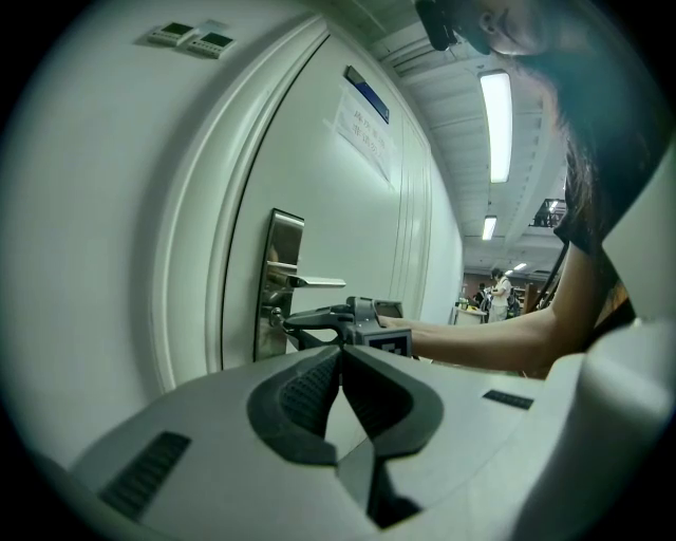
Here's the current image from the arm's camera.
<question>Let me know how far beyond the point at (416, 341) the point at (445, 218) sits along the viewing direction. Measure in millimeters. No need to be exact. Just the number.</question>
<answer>1328</answer>
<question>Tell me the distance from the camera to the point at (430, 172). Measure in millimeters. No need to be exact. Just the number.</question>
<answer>1121</answer>
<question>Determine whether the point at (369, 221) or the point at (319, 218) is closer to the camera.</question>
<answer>point at (319, 218)</answer>
